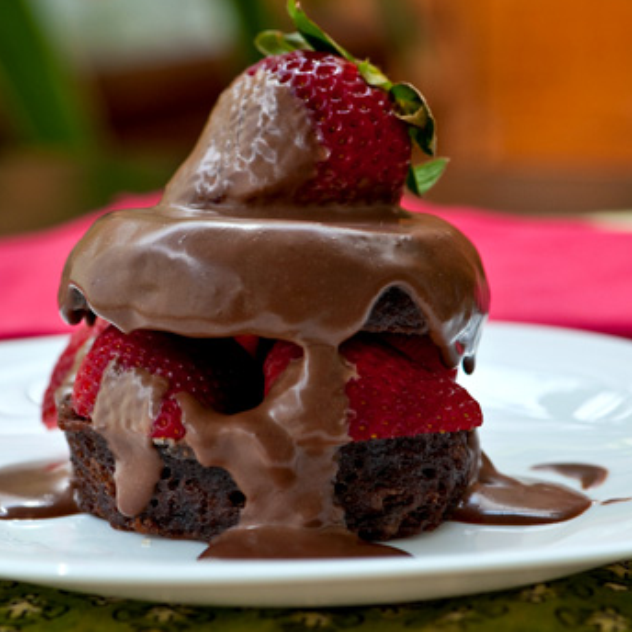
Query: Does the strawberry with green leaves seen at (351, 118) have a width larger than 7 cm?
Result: nope
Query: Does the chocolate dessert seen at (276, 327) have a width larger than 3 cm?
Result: yep
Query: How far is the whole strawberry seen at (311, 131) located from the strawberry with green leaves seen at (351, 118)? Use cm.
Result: Between the whole strawberry seen at (311, 131) and the strawberry with green leaves seen at (351, 118), the distance is 0.8 cm.
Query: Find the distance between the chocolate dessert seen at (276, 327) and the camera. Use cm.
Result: Relative to the camera, the chocolate dessert seen at (276, 327) sits at a depth of 34.4 cm.
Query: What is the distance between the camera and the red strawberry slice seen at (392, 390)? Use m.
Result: The z-distance from the camera to the red strawberry slice seen at (392, 390) is 0.351 m.
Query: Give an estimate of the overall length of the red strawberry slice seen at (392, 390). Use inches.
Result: The overall length of the red strawberry slice seen at (392, 390) works out to 1.5 in.
